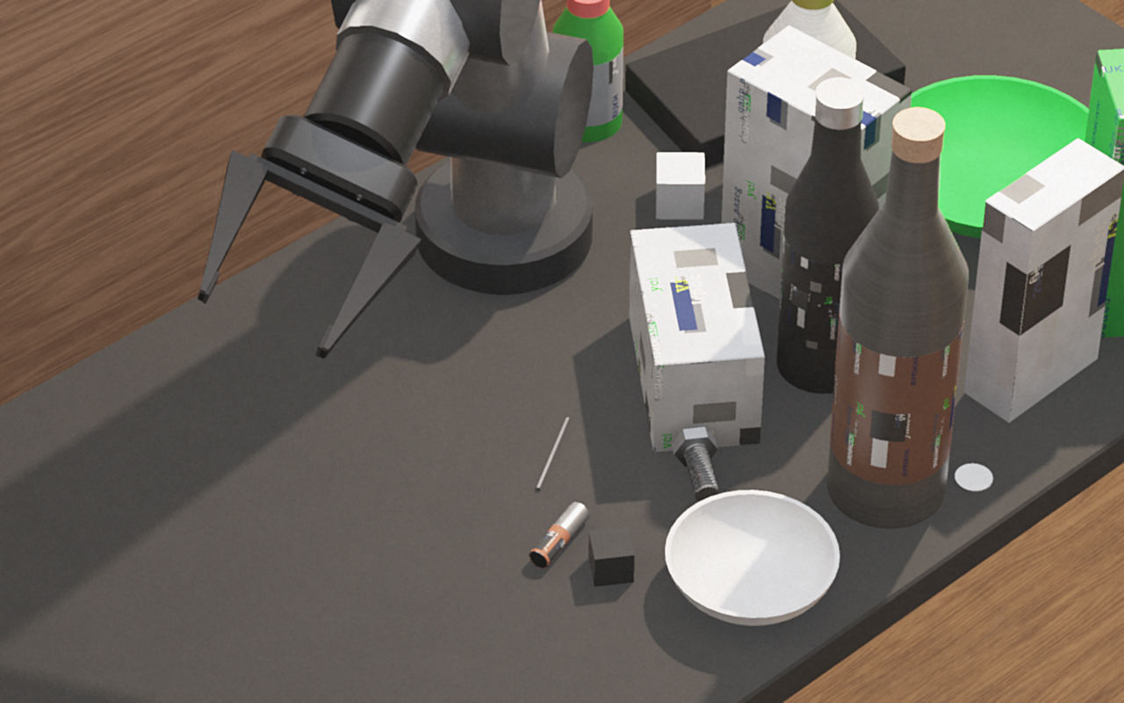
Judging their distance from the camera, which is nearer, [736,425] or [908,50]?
[736,425]

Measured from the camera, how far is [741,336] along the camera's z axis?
215.5 cm

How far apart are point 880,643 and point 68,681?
1.218m

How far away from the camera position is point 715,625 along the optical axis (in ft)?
6.832

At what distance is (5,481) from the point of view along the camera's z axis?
2.174 metres

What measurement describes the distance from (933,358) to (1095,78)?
0.873 feet

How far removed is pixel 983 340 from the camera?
7.175ft

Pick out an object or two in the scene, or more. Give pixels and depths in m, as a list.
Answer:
- bottle (899,344): 2.031 m
- block (680,185): 2.337 m

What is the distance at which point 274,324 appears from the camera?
228.1 centimetres

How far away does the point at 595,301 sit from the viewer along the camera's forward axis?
2.296 metres

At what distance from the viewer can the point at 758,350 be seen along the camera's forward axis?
2146mm

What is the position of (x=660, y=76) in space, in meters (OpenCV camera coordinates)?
(0.071, -0.198, 2.432)

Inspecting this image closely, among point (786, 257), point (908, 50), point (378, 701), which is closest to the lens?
point (378, 701)

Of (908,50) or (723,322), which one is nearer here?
(723,322)

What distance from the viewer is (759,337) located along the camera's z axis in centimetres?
215.4

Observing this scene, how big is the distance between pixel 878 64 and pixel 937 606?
0.842 metres

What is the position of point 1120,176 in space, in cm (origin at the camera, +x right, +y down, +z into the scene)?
(35.4, -11.1, 214.0)

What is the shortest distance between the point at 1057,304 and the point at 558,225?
351 mm
